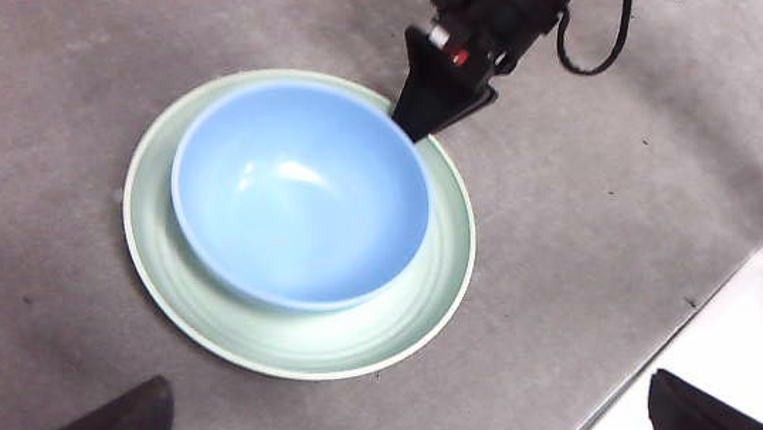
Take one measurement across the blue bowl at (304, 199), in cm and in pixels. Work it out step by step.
Real span ≈ 14.8 cm
Edges: (184, 137), (414, 252)
Apparent span = √((414 - 184)² + (252 - 137)²) = 257 px
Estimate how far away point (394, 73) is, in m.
0.53
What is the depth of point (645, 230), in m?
0.51
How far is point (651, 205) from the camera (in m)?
0.53
